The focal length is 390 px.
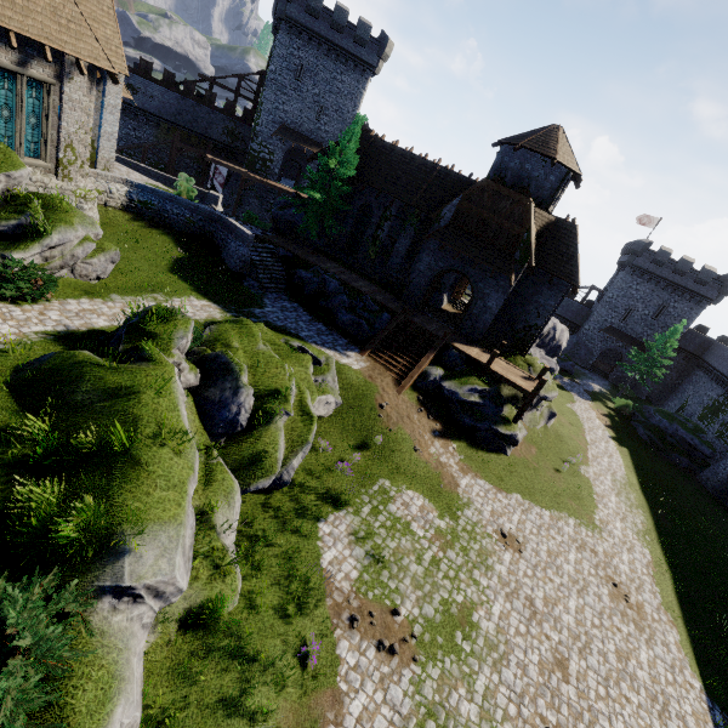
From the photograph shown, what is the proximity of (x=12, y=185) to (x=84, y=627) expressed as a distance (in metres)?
16.0

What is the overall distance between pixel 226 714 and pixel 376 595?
5229 millimetres

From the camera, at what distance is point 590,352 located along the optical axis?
53.6 metres

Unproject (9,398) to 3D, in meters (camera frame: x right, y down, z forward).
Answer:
(-8.70, 0.84, 9.59)

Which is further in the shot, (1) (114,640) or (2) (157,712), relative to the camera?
(2) (157,712)

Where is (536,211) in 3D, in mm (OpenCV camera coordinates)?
(11196, -9882, 24970)

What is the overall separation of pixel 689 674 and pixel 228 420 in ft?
64.1

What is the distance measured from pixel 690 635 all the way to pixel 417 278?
879 inches

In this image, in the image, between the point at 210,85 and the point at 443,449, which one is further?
the point at 210,85

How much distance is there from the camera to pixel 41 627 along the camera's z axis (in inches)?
236

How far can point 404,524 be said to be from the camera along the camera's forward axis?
15157mm

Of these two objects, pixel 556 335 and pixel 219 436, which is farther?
pixel 556 335

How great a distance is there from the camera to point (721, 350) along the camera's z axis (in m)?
45.9

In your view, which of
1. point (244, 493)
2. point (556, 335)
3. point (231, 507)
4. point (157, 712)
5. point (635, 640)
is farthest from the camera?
point (556, 335)

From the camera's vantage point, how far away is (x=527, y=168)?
24.6m

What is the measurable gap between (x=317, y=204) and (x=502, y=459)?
70.2 ft

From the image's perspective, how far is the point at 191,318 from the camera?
1402cm

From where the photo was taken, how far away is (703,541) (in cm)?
2395

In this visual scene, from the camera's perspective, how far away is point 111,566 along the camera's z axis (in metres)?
7.20

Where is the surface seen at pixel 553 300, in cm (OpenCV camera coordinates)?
(1251, -422, 2546)

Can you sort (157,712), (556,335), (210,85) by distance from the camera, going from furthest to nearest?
(210,85) > (556,335) > (157,712)

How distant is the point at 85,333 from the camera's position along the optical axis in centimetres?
1321

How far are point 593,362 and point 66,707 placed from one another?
63.9 metres
